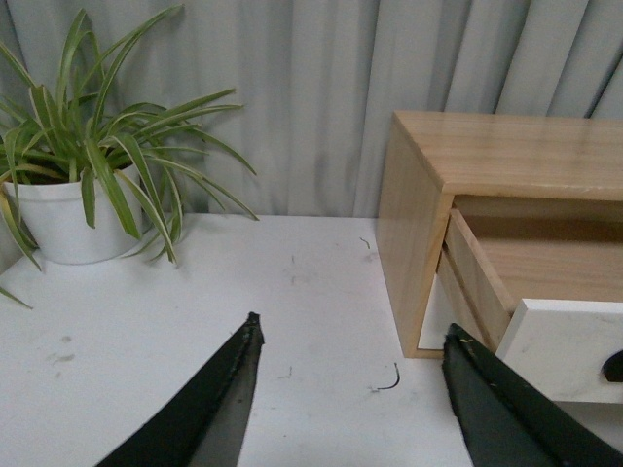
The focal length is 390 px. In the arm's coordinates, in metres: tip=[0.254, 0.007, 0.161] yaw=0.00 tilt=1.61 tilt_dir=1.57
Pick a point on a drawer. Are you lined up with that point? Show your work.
Drawer: at (513, 252)
Spot straight below the gripper: below the picture
Offset right in the picture ~ 0.193 m
Offset up in the picture ~ 0.247 m
Picture right, in the arm's axes = (cos(yaw), sin(yaw)) = (cos(0.00), sin(0.00)) = (1.000, 0.000)
Picture up, in the arm's axes = (-sin(yaw), cos(yaw)) = (0.000, 1.000)
Move = offset right * picture right + offset up * picture up = 0.193 * (1.000, 0.000) + 0.247 * (0.000, 1.000) = (0.193, 0.247) m
Target = tip + move = (0.254, 0.007) + (0.193, 0.247) = (0.447, 0.254) m
Length of the move = sqrt(0.193**2 + 0.247**2) = 0.313 m
Lined up (within 0.02 m)? 0.313 >= 0.02, so no
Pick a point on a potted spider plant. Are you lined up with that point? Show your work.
Potted spider plant: at (102, 162)
Spot straight below the gripper: below the picture
Offset right in the picture ~ -0.251 m
Offset up in the picture ~ 0.366 m
Picture right, in the arm's axes = (cos(yaw), sin(yaw)) = (cos(0.00), sin(0.00)) = (1.000, 0.000)
Picture up, in the arm's axes = (-sin(yaw), cos(yaw)) = (0.000, 1.000)
Move = offset right * picture right + offset up * picture up = -0.251 * (1.000, 0.000) + 0.366 * (0.000, 1.000) = (-0.251, 0.366) m
Target = tip + move = (0.254, 0.007) + (-0.251, 0.366) = (0.003, 0.373) m
Length of the move = sqrt((-0.251)**2 + 0.366**2) = 0.444 m
Lined up (within 0.02 m)? 0.444 >= 0.02, so no
